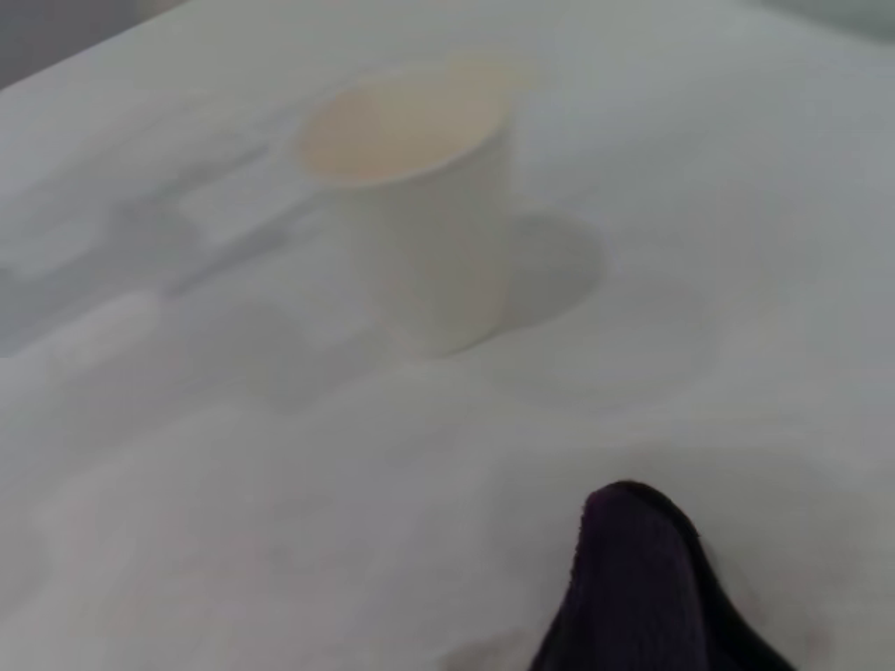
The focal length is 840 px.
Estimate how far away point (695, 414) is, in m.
0.275
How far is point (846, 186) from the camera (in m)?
0.336
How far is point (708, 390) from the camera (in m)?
0.281
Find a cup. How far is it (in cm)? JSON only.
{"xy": [406, 150], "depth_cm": 30.1}
